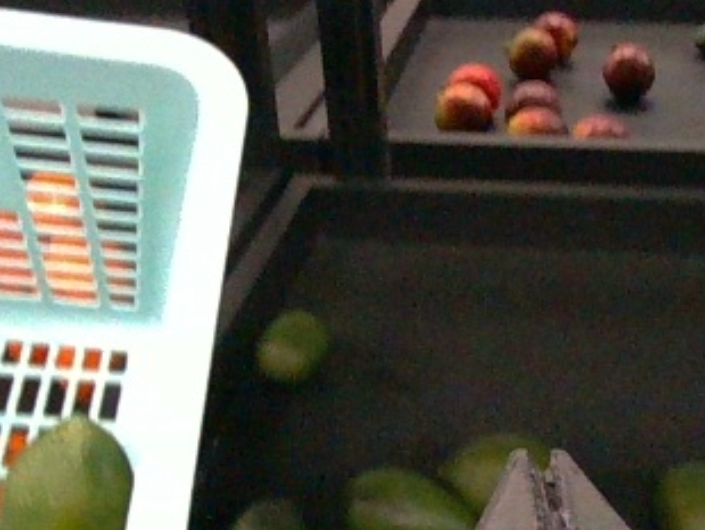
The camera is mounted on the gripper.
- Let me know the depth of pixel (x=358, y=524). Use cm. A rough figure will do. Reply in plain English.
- 61 centimeters from the camera.
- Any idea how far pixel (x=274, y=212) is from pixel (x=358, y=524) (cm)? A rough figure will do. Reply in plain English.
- My estimate is 42 centimeters.
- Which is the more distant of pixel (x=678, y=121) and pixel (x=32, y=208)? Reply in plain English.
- Farther: pixel (x=678, y=121)
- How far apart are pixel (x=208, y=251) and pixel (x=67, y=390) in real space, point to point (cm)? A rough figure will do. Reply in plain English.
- Roughly 20 centimeters.
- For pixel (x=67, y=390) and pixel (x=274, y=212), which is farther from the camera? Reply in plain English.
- The farther one is pixel (x=274, y=212).
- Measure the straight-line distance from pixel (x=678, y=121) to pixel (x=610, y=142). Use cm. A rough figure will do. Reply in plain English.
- I'd say 26 centimeters.
